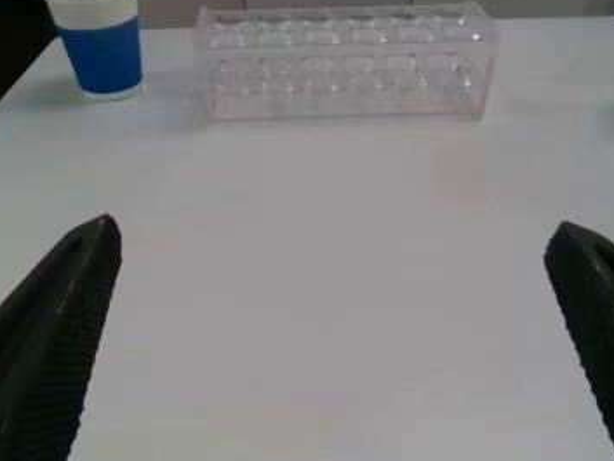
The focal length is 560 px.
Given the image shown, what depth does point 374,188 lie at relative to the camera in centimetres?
40.0

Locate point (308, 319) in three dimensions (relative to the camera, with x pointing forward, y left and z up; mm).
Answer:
(301, -1, -48)

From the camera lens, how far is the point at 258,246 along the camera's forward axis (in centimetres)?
35.0

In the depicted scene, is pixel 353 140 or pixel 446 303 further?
pixel 353 140

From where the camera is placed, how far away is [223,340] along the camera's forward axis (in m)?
0.289

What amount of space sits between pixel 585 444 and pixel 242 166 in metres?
0.285

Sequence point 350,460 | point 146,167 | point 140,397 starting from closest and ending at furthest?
point 350,460 < point 140,397 < point 146,167

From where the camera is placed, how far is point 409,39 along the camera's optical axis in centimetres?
45.9

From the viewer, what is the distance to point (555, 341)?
0.950 ft

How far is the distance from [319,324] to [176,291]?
85 mm

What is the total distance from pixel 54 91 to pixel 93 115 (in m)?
0.073

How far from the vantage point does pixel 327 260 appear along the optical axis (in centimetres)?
33.9

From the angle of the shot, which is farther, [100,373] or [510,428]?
[100,373]

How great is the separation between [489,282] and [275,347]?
5.09 inches

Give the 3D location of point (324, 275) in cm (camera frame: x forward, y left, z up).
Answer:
(32.9, -1.0, -2.7)

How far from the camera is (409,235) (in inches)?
14.11

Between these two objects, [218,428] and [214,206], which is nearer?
[218,428]

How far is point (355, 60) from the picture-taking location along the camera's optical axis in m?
0.458

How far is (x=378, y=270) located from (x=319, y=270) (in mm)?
35

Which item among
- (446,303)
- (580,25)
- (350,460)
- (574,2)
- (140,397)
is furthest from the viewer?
(574,2)

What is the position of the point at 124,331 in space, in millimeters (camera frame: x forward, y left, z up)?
(293, 97, -54)

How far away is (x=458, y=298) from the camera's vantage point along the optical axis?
0.315 metres

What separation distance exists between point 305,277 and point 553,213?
0.175m
